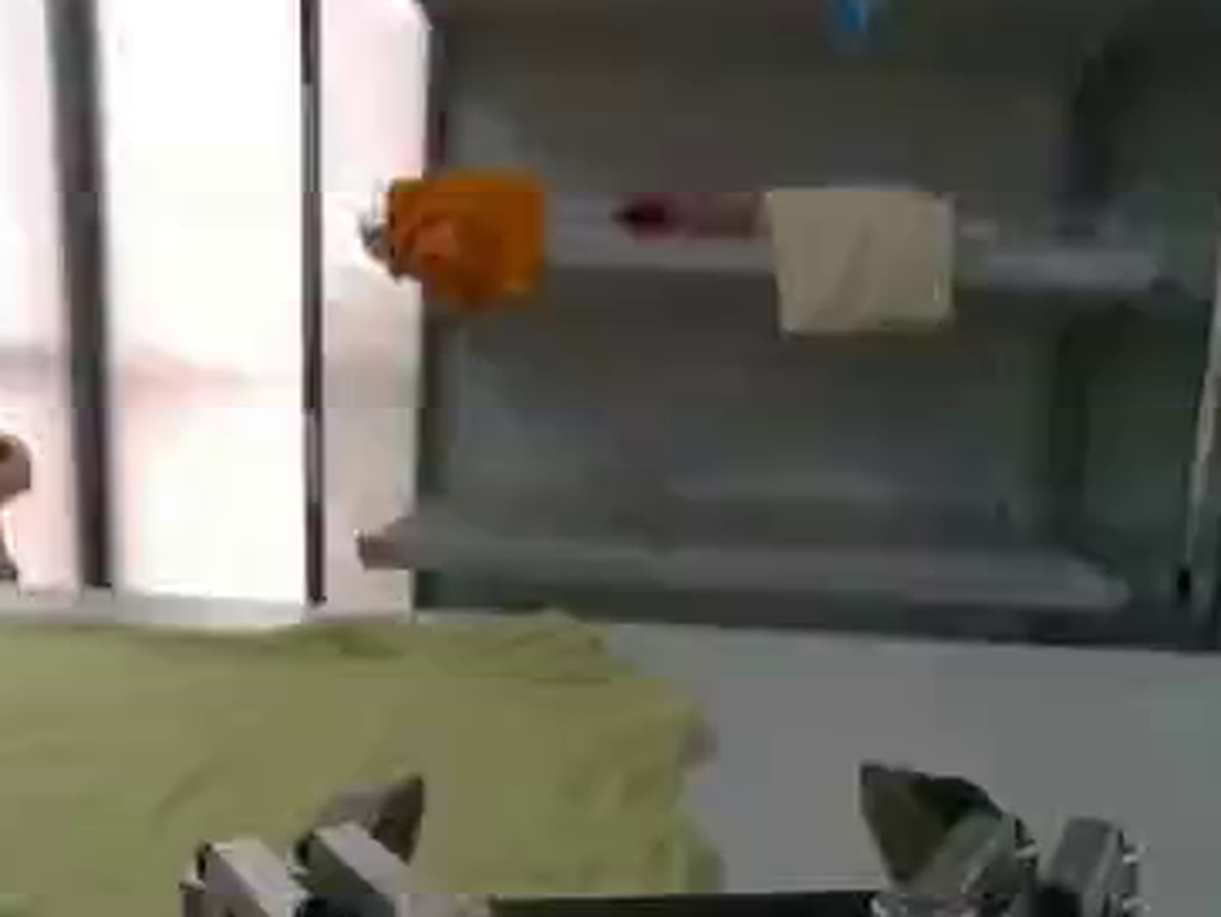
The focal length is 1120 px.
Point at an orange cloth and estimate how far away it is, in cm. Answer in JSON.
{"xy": [463, 217], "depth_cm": 123.6}
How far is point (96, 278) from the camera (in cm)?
193.3
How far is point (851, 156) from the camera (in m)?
1.572
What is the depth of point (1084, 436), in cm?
154.6
